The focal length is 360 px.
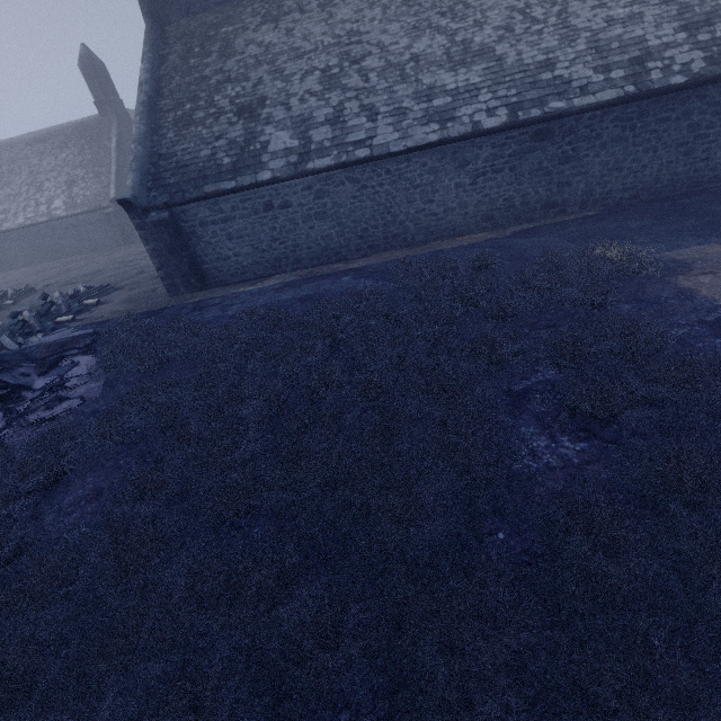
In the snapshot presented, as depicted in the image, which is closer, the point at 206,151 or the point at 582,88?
the point at 582,88

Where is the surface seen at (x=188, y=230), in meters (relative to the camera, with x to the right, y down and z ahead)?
(-5.66, -4.29, 11.88)

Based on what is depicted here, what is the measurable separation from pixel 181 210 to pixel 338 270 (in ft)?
17.8

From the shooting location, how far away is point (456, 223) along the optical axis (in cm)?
1163

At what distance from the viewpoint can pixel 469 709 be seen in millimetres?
2309

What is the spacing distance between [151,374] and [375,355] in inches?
201

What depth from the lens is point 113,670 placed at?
275 cm

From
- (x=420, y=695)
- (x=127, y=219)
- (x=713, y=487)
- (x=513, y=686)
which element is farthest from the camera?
(x=127, y=219)

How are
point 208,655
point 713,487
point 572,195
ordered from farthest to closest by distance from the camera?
point 572,195, point 713,487, point 208,655

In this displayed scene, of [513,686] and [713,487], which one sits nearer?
[513,686]

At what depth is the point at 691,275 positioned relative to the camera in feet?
22.1

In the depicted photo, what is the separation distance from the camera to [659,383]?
13.4 ft

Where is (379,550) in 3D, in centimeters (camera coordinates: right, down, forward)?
(17, 169, 322)

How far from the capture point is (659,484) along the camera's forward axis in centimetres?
321

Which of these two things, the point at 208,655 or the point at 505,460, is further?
the point at 505,460

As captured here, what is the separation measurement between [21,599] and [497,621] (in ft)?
13.8

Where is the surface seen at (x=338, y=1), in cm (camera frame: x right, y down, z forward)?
(-75, -1222, 1228)

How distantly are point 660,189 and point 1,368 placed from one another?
60.7ft

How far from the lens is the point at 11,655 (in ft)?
9.93

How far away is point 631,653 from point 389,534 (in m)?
1.76

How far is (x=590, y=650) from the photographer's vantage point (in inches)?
92.8

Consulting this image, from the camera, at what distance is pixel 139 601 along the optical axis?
10.7ft

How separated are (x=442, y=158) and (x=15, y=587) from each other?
12.4 metres
